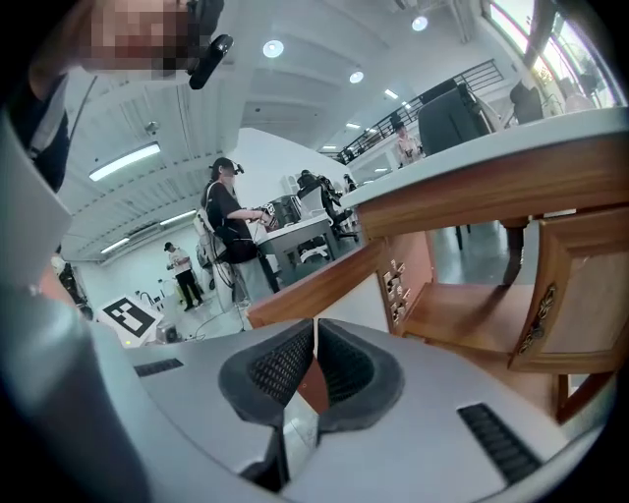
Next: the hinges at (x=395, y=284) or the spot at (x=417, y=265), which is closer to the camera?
The hinges at (x=395, y=284)

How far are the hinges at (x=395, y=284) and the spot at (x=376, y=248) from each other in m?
Roughly 0.104 m

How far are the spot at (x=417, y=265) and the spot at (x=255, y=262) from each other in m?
Roughly 1.042 m

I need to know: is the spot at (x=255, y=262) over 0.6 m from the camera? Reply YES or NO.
YES

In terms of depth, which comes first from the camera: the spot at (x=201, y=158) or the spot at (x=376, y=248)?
The spot at (x=376, y=248)

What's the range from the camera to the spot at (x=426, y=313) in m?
Roughly 0.322 m

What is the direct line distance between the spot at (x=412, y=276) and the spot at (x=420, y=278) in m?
Roughly 0.076 m

